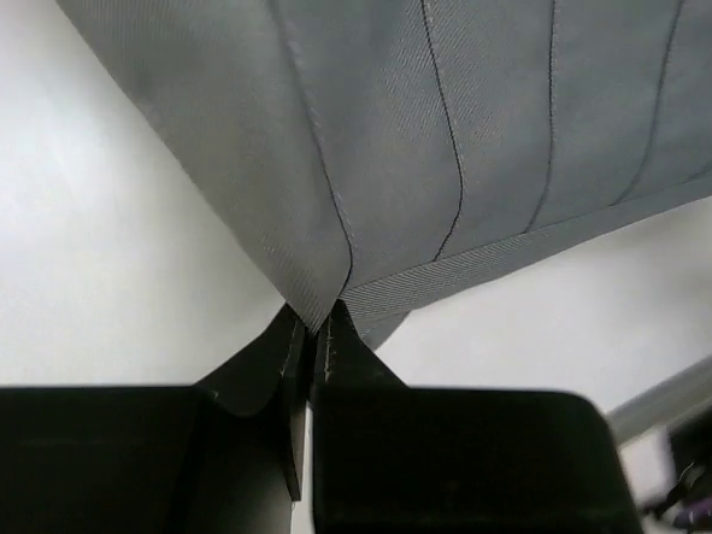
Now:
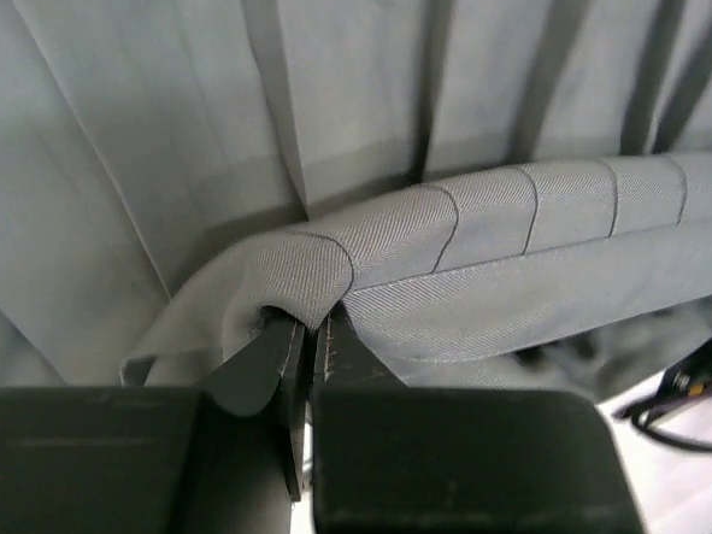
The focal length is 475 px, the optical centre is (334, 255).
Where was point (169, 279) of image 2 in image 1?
hidden
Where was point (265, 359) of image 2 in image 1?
on the gripper
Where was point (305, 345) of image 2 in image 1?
on the gripper
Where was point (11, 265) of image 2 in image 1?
hidden
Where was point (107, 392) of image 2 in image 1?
on the gripper
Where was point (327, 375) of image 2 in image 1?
on the gripper
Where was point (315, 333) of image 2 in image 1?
on the gripper
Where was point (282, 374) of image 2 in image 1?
on the gripper
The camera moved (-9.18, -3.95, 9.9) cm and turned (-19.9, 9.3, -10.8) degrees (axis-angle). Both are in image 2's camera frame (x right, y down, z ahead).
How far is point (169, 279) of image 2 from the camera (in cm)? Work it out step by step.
Same point in image 1: hidden, so can't triangulate
Depth by eye ≈ 19.4 cm
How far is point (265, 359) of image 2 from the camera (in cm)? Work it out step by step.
Same point in image 1: it moves with the camera, so can't triangulate
Depth by eye ≈ 9.4 cm
